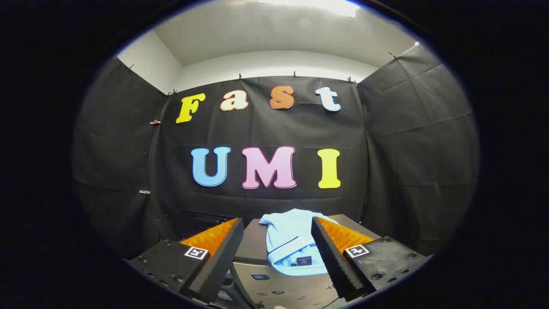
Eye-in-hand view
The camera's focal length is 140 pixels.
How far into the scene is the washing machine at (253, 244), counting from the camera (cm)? 30.7
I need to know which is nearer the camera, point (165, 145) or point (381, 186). point (381, 186)
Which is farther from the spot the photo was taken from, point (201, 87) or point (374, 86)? point (201, 87)
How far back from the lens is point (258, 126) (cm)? 95.9
